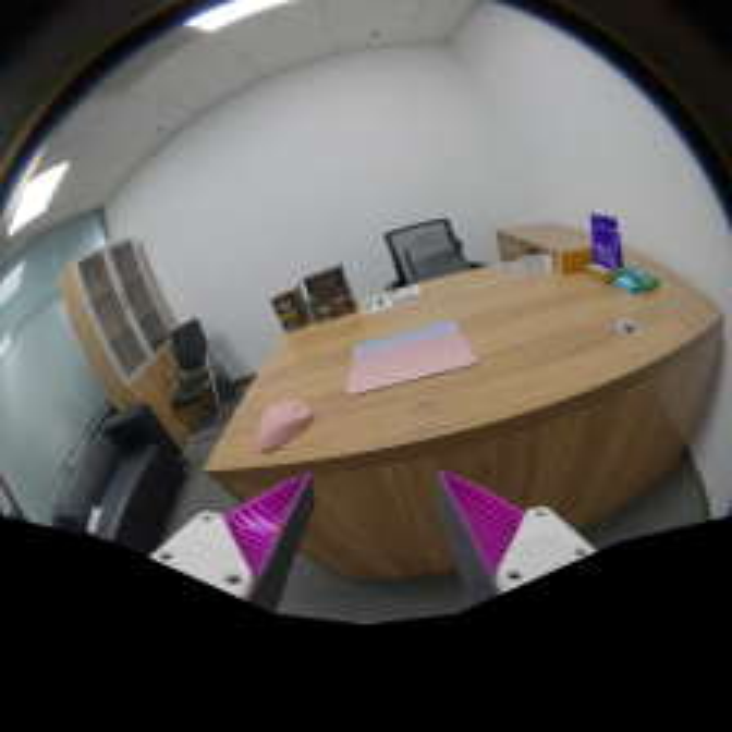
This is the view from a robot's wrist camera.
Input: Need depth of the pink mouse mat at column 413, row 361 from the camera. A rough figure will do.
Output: about 59 cm
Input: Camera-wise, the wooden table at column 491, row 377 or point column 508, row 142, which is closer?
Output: the wooden table at column 491, row 377
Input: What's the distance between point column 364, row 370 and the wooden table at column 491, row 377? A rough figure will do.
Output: about 27 cm
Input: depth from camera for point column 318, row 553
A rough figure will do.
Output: about 70 cm
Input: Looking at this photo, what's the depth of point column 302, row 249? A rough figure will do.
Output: about 203 cm
